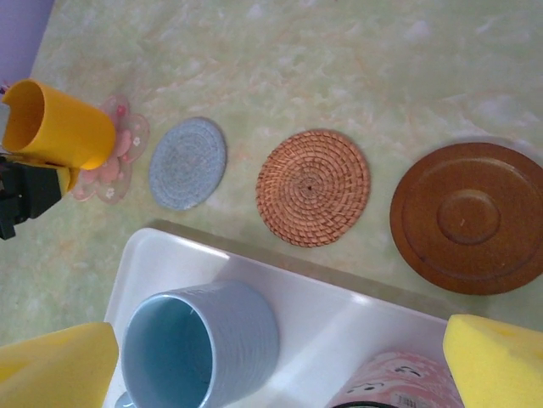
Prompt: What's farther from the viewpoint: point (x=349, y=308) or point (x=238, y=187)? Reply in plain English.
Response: Point (x=238, y=187) is the farther one.

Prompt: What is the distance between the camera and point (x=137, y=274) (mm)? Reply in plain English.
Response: Its depth is about 376 millimetres.

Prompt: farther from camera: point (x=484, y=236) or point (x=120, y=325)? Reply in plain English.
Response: Point (x=120, y=325) is further.

